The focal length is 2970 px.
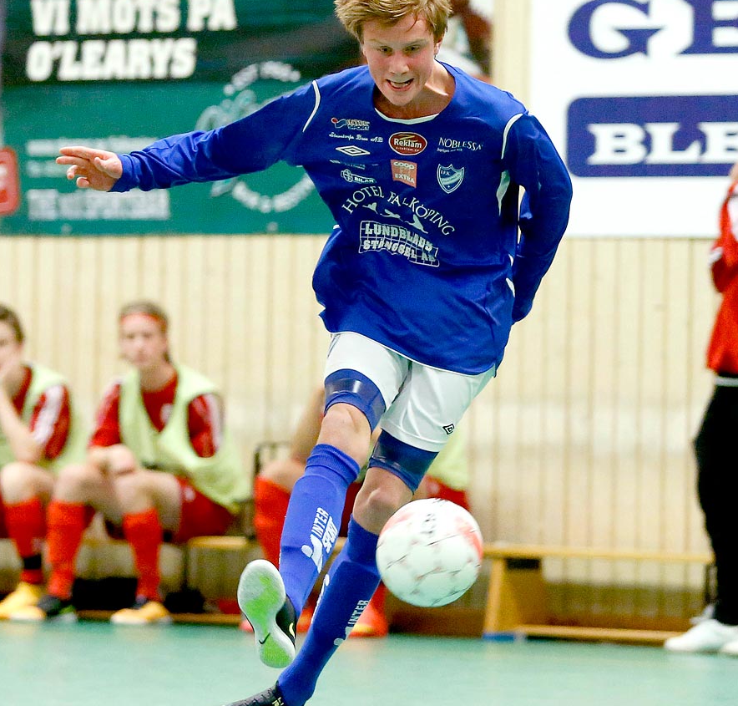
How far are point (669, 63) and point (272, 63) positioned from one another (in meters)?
2.18

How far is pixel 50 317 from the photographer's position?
16145 millimetres

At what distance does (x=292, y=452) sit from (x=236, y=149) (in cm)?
640

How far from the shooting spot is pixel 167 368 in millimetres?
14588

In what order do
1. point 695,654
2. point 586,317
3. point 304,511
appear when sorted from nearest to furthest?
point 304,511
point 695,654
point 586,317

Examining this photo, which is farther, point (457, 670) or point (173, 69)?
point (173, 69)

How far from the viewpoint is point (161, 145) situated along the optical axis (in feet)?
24.0

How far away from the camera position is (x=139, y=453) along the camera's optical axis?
1470 centimetres

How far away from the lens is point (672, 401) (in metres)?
14.6

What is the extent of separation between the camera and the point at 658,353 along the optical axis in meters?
14.6

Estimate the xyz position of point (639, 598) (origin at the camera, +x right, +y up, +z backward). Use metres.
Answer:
(1.31, -1.19, -14.37)

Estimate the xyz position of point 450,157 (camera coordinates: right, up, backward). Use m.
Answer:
(0.20, 0.47, -7.13)

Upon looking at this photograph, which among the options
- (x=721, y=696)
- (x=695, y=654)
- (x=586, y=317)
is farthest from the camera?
(x=586, y=317)

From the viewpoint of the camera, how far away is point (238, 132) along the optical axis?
7.23 m

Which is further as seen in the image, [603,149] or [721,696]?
[603,149]

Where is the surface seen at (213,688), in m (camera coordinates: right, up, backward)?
(-0.50, -1.07, -9.48)

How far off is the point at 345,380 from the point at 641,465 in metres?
7.93

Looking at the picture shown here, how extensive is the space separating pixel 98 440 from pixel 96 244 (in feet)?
5.86

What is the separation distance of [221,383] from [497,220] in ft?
27.7

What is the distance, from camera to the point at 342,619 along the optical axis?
7.16m

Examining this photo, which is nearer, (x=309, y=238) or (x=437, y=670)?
(x=437, y=670)

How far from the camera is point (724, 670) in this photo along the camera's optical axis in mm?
11098

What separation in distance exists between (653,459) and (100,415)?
274 centimetres
